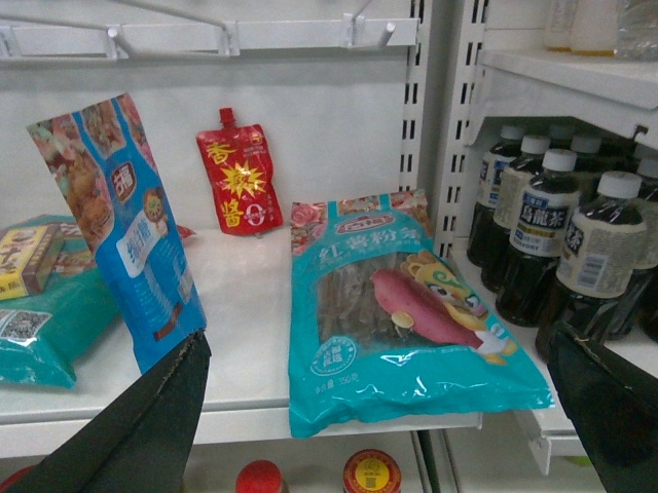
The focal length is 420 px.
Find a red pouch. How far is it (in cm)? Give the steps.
Pixel: (233, 151)
Opposite edges: (222, 108), (257, 233)
Apparent size = sqrt((257 - 222)**2 + (233 - 108)**2) = 130 px
Real size ~ 17.9 cm
Distance from the camera = focal length * real size / apparent size = 420 * 17.9 / 130 = 57.8 cm
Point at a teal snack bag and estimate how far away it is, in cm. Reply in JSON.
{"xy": [394, 339], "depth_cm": 35.1}
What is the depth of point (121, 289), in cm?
31.8
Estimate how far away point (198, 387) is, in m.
0.093
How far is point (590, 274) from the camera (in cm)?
38.4
